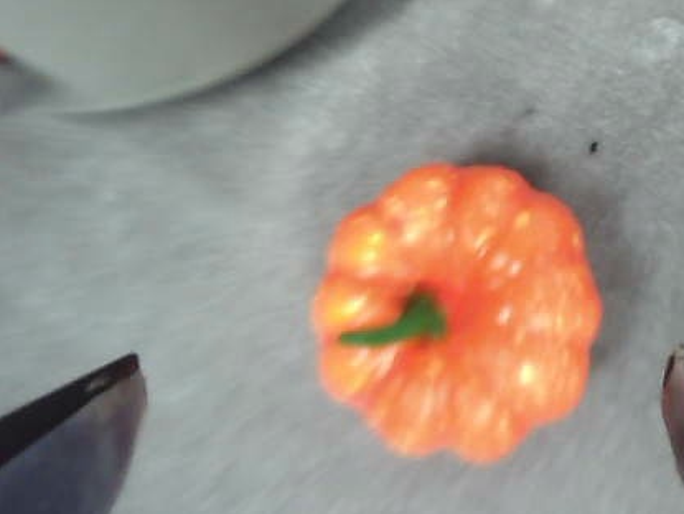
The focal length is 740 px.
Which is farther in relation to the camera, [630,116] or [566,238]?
[630,116]

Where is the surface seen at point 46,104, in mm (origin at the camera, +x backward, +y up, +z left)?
(-225, 45, 85)

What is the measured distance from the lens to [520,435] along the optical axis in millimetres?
194

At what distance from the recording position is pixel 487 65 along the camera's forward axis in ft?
0.81

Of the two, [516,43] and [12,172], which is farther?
[12,172]

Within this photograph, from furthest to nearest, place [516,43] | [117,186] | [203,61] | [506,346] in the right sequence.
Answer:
[117,186] → [516,43] → [203,61] → [506,346]

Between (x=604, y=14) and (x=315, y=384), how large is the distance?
15.8 centimetres

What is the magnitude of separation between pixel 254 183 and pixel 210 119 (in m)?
0.03

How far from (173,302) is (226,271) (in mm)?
21

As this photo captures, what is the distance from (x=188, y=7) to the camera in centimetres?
19.1

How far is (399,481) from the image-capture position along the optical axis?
0.799 ft

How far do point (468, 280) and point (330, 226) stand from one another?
72 millimetres

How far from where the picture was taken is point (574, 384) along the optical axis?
190mm

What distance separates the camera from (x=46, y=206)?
276 mm

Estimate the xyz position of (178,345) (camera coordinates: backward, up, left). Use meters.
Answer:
(-0.262, -0.030, 0.056)

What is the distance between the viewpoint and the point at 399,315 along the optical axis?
196mm

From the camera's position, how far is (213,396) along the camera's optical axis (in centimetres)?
25.8

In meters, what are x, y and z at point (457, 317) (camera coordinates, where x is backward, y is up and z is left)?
(-0.195, -0.016, -0.030)

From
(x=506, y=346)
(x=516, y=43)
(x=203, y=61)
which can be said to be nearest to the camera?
(x=506, y=346)

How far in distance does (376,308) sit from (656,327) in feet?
0.32

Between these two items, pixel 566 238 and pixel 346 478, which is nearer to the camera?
pixel 566 238

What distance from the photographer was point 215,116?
0.27 metres

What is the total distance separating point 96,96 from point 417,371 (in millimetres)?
123
